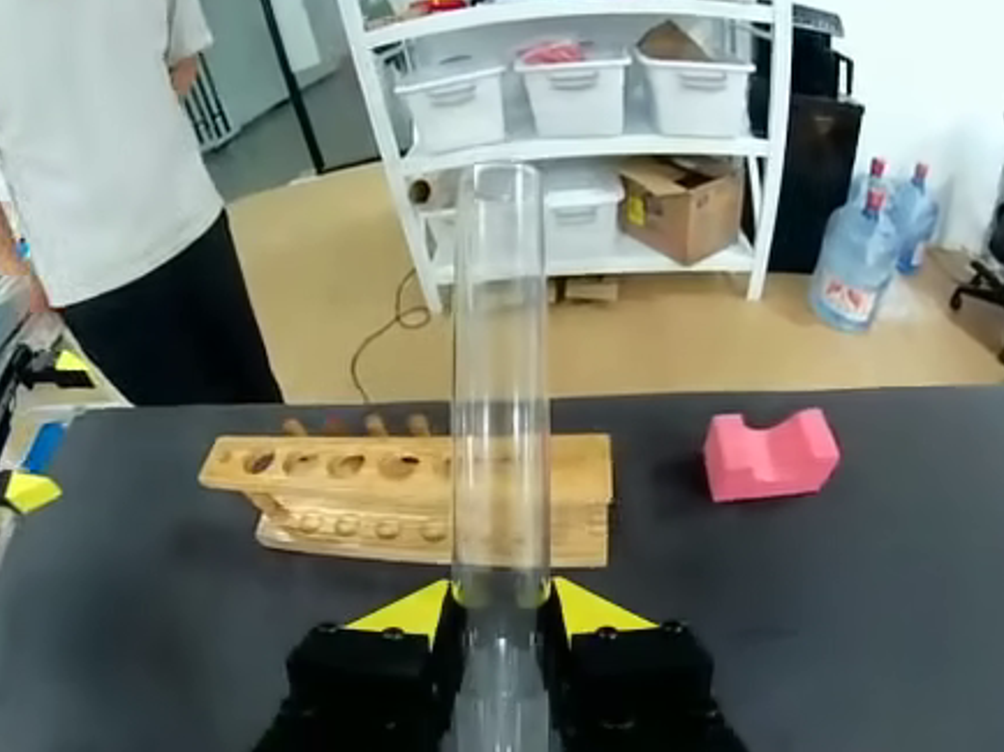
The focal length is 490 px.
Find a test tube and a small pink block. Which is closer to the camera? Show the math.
Test tube: pixel (498, 413), depth ~ 10.7 cm
Small pink block: pixel (787, 459), depth ~ 27.6 cm
Compare the depths: 10.7 < 27.6
Closer to the camera: test tube
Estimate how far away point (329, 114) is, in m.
2.730
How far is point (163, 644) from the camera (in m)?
0.259
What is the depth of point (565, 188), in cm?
140.3
